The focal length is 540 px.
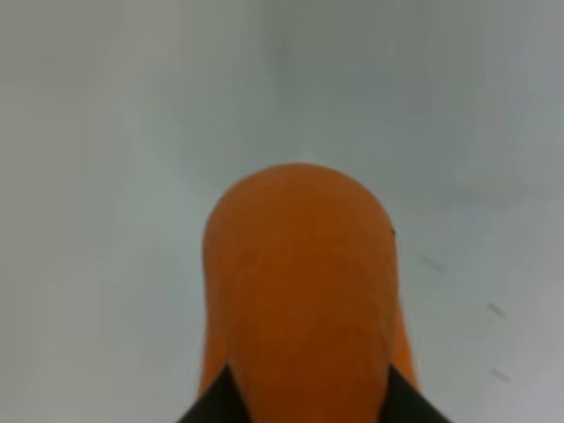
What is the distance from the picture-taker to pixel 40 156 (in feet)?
0.723

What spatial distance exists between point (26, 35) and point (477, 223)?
188 mm

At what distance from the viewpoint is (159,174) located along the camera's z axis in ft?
0.714

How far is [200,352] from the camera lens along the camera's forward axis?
0.233 metres

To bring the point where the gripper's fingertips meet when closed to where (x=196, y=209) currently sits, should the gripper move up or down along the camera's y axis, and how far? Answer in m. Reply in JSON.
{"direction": "up", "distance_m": 0.031}

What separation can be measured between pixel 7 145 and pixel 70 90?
3.7 centimetres

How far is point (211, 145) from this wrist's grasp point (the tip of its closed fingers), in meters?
0.113

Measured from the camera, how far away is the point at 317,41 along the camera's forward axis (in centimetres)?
19.9

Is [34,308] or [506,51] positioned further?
[34,308]

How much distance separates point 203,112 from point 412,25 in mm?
84

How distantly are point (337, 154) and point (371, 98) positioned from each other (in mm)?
25

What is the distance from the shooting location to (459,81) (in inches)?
7.82

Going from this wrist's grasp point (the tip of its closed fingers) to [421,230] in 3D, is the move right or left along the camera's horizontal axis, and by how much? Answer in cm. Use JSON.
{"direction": "right", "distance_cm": 5.2}

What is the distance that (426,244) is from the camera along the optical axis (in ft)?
0.701

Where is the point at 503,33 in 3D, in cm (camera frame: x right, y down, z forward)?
(7.8, -6.4, 19.3)

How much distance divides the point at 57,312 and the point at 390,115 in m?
0.164

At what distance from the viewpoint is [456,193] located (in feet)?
0.683

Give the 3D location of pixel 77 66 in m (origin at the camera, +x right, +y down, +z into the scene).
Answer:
(-0.080, -0.056, 0.209)

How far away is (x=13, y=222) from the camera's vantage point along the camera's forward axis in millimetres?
229

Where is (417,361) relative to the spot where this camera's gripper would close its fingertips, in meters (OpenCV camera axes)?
(0.053, 0.032, 0.103)

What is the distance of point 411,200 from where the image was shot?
21.0 centimetres

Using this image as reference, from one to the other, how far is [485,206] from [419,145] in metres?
0.035

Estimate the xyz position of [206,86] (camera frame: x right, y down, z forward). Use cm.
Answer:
(-3.0, -4.8, 20.7)
